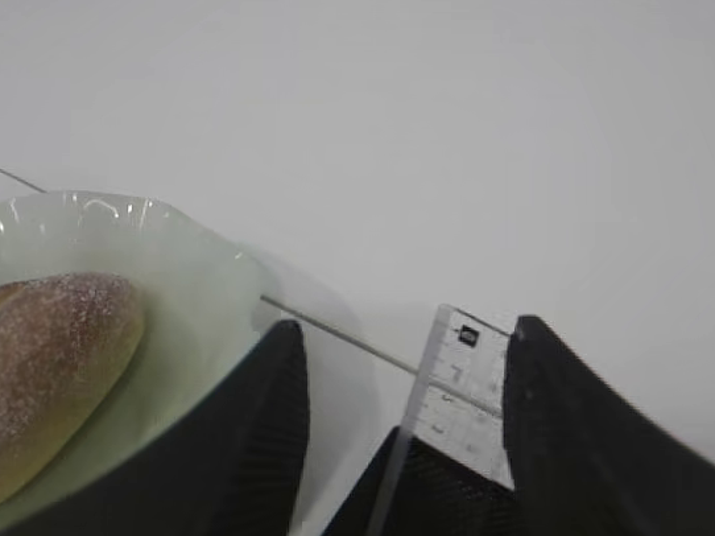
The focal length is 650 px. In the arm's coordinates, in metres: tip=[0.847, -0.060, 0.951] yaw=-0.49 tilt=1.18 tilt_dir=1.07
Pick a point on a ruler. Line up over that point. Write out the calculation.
Ruler: pixel (461, 390)
Spot straight below the gripper: (396, 529)
Offset right in the picture ≈ 0.016 m
Offset up in the picture ≈ 0.017 m
Picture right, in the arm's axes = (cos(yaw), sin(yaw)) = (cos(-0.49), sin(-0.49)) = (0.882, -0.471)
Picture up, in the arm's axes = (-sin(yaw), cos(yaw)) = (0.471, 0.882)
Move = offset right × picture right + offset up × picture up = 0.016 × (0.882, -0.471) + 0.017 × (0.471, 0.882) = (0.022, 0.007) m
Target = tip + move = (0.847, -0.060) + (0.022, 0.007) = (0.869, -0.053) m
Length of the move = √(0.022² + 0.007²) = 0.023 m
Already lined up (within 0.02 m)? 0.023 ≥ 0.02, so no
